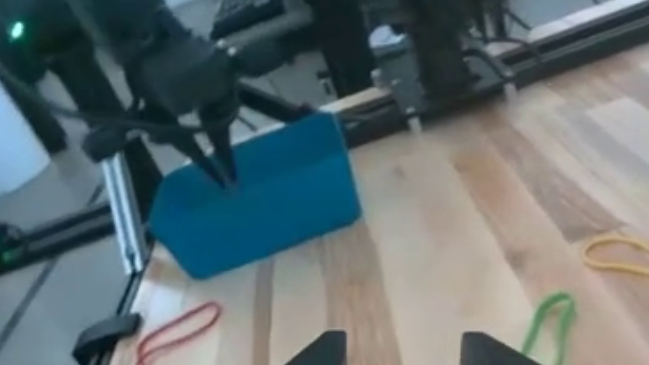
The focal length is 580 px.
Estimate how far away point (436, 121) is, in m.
0.63
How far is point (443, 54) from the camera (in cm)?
61.0
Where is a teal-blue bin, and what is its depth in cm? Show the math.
Pixel: (224, 228)
Edge pixels: (155, 237), (349, 162)
Size in pixels = √((349 − 155)² + (237 − 162)²) = 208 px
Real size ≈ 17.7 cm
Distance = focal length × real size ÷ size in pixels = 580 × 17.7 ÷ 208 = 49.4 cm
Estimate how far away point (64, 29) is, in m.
0.42
